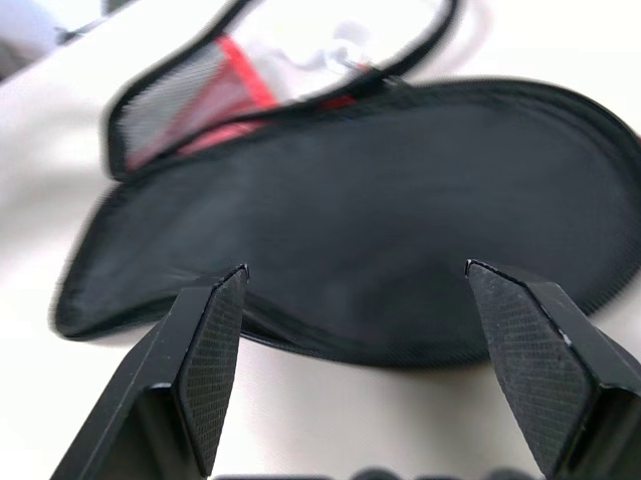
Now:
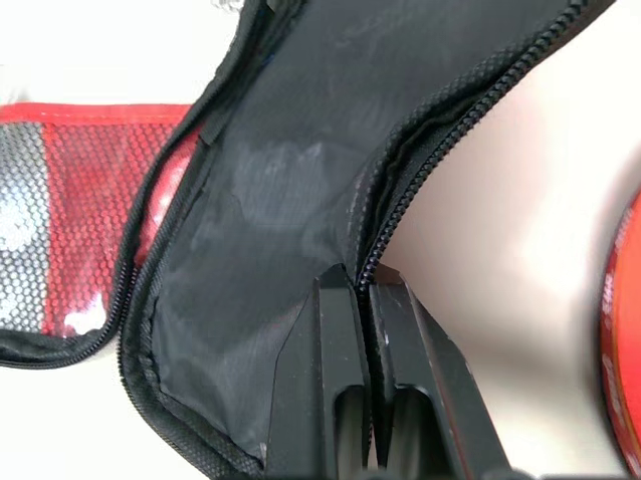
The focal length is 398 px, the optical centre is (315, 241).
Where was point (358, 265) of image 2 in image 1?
on the gripper
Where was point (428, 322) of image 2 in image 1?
on the gripper
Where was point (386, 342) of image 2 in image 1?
on the gripper
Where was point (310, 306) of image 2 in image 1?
on the gripper
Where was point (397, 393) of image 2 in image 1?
on the gripper
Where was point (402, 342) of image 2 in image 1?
on the gripper
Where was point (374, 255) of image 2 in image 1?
on the gripper
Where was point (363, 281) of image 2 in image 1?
on the gripper
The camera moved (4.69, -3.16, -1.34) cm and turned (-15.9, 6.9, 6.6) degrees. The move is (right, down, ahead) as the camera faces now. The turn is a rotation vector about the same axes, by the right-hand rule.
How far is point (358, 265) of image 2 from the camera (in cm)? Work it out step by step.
In image 1: it moves with the camera, so can't triangulate
Depth ≈ 8.0 cm
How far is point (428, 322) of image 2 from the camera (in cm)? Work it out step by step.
In image 1: it moves with the camera, so can't triangulate
Depth ≈ 7.2 cm
